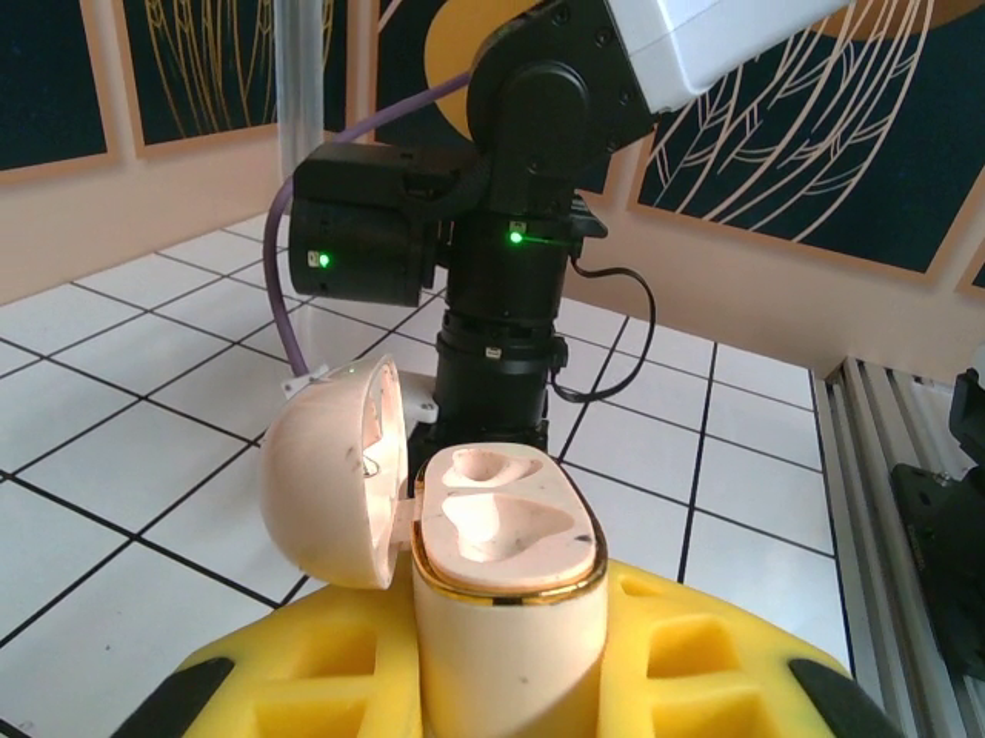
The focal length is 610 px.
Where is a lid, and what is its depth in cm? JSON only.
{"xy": [336, 442], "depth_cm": 7.3}
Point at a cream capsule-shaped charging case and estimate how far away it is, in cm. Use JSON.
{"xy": [504, 538], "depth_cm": 7.6}
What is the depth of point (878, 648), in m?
0.366
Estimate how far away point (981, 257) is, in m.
0.604
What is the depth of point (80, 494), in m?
0.368
